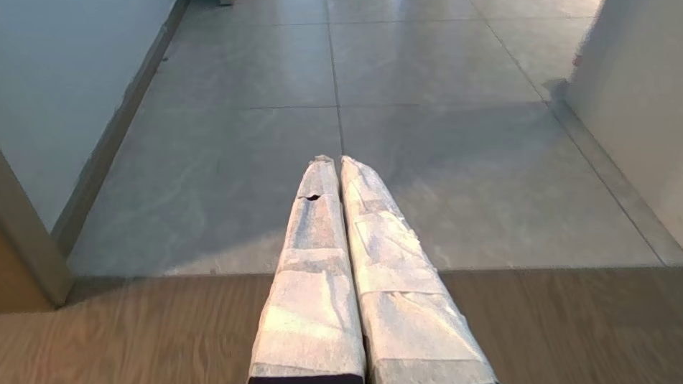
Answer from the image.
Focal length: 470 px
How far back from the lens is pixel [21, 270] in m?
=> 0.730
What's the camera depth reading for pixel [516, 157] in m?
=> 1.215
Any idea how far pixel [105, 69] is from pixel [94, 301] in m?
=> 0.626
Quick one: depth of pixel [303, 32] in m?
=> 1.764
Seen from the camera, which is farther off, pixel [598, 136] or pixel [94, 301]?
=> pixel [598, 136]
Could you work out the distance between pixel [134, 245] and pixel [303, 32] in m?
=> 1.128
